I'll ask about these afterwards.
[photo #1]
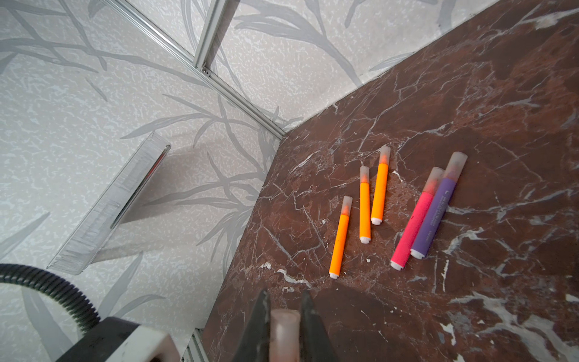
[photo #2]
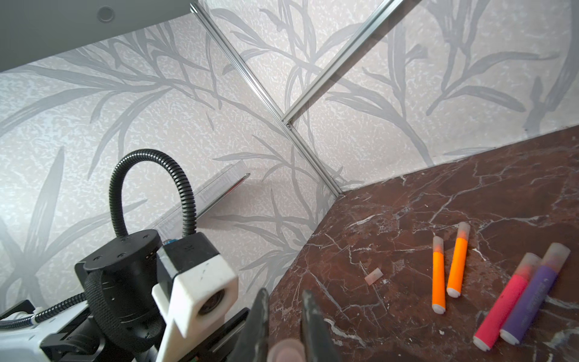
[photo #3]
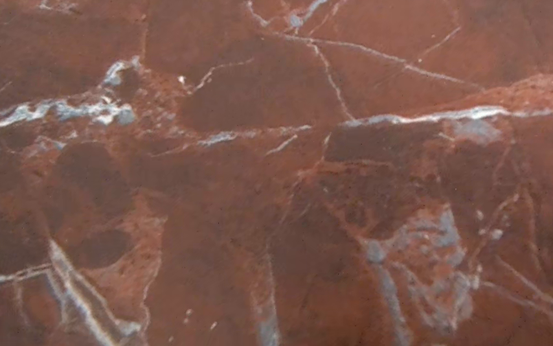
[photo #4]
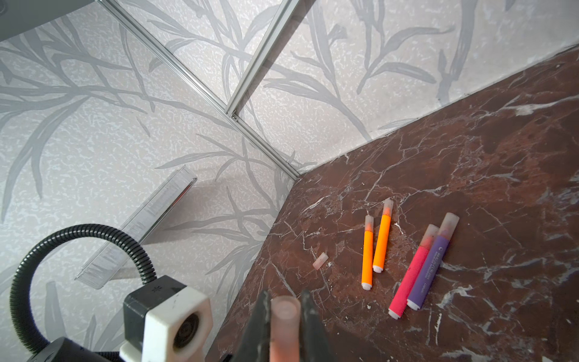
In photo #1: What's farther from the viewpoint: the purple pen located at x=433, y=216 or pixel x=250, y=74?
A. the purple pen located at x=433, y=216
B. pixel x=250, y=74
B. pixel x=250, y=74
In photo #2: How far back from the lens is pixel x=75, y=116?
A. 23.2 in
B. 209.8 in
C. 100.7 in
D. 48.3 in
A. 23.2 in
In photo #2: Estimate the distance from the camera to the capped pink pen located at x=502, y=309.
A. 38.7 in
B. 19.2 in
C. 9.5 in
C. 9.5 in
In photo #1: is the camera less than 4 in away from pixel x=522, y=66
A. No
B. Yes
A. No
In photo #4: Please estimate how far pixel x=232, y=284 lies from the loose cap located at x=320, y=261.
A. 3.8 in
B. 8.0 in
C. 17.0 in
C. 17.0 in
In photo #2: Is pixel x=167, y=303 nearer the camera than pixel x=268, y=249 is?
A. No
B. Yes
B. Yes
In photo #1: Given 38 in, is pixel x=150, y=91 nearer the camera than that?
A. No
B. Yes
B. Yes
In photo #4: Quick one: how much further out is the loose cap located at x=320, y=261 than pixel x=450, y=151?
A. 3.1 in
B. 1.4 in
A. 3.1 in
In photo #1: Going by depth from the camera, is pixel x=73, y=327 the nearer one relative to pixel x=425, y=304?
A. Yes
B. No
B. No
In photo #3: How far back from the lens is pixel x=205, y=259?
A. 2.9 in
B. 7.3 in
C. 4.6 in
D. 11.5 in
C. 4.6 in
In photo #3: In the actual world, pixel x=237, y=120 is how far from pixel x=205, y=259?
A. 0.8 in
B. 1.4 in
B. 1.4 in
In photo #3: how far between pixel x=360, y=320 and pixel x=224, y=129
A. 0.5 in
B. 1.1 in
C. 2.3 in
C. 2.3 in
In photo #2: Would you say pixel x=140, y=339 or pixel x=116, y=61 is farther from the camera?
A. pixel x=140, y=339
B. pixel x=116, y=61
B. pixel x=116, y=61
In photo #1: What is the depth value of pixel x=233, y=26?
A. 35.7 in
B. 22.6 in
B. 22.6 in
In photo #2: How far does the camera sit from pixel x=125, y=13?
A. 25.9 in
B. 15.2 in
A. 25.9 in
